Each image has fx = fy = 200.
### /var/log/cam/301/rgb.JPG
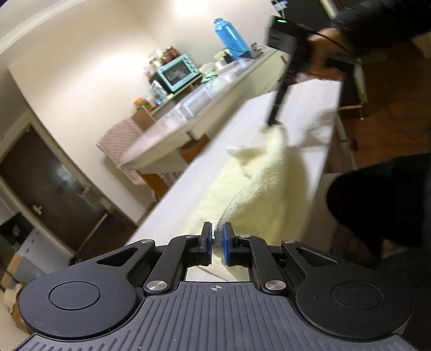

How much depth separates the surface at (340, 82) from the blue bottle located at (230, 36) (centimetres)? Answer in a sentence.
Behind the surface at (340, 82), at a greater camera distance, sits the blue bottle located at (230, 36), by 65.7 cm.
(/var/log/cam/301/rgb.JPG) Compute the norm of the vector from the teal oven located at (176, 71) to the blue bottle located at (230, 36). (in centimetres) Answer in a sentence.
The vector from the teal oven located at (176, 71) to the blue bottle located at (230, 36) has a length of 99.7 cm.
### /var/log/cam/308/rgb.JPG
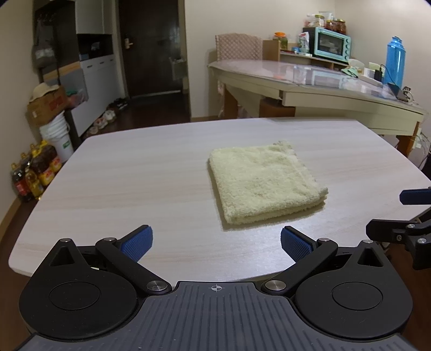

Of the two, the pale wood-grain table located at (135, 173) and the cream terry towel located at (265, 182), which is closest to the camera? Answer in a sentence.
Of the cream terry towel located at (265, 182) and the pale wood-grain table located at (135, 173), the one nearer the lens is the cream terry towel.
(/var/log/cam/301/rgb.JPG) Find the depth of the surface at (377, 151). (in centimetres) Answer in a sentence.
The z-distance from the camera to the surface at (377, 151) is 90.4 cm.
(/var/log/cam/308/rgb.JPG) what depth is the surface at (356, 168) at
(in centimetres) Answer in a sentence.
The surface at (356, 168) has a depth from the camera of 31.1 cm.
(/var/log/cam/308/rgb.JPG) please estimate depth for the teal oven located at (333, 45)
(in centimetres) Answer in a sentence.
The photo places the teal oven located at (333, 45) at a depth of 136.8 cm.
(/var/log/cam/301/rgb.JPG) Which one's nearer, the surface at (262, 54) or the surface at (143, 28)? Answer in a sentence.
The nearer to the camera, of the surface at (262, 54) and the surface at (143, 28), is the surface at (262, 54).
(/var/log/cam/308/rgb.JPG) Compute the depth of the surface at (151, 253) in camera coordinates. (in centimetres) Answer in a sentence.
Relative to the camera, the surface at (151, 253) sits at a depth of 19.7 cm.
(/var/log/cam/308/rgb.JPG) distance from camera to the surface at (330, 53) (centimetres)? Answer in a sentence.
Seen from the camera, the surface at (330, 53) lies at a depth of 142.1 cm.
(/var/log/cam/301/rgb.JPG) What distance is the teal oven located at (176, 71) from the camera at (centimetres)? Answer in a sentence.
The depth at the teal oven located at (176, 71) is 189.1 cm.
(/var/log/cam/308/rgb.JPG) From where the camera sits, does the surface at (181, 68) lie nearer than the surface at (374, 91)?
No.
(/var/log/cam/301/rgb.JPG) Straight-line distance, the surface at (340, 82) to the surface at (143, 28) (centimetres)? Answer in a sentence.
distance from the surface at (340, 82) to the surface at (143, 28) is roughly 238.4 cm
